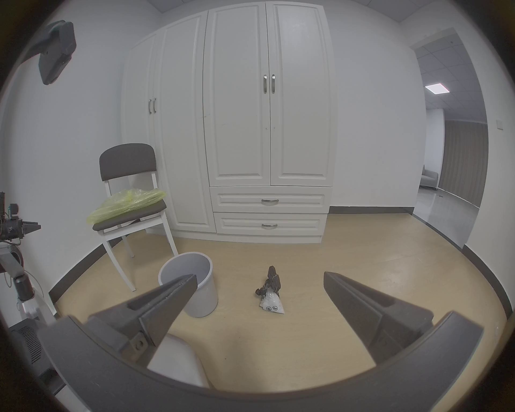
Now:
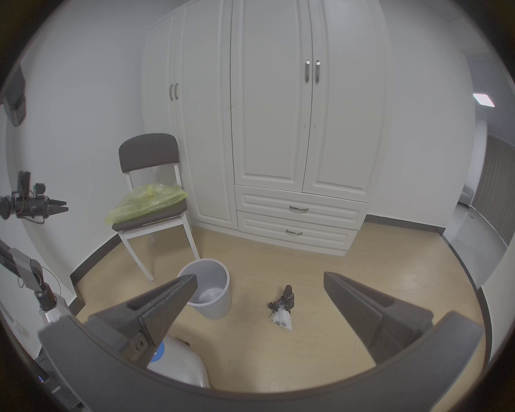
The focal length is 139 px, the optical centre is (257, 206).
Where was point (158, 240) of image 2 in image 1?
[137, 253]
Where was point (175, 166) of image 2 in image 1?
[153, 174]
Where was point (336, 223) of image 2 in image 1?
[306, 210]
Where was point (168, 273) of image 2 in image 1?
[149, 281]
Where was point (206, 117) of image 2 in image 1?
[182, 127]
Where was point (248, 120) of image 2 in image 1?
[218, 127]
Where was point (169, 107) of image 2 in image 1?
[147, 120]
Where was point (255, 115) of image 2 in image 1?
[224, 123]
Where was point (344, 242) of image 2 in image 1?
[317, 227]
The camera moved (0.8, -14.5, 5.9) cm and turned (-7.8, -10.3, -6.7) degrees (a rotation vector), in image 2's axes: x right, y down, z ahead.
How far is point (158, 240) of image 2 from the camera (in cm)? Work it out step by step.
In image 1: (137, 253)
Lens distortion: too large to triangulate
Depth ~ 99.3 cm
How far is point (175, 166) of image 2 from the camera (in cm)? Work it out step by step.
In image 1: (153, 174)
Lens distortion: too large to triangulate
Depth ~ 82.6 cm
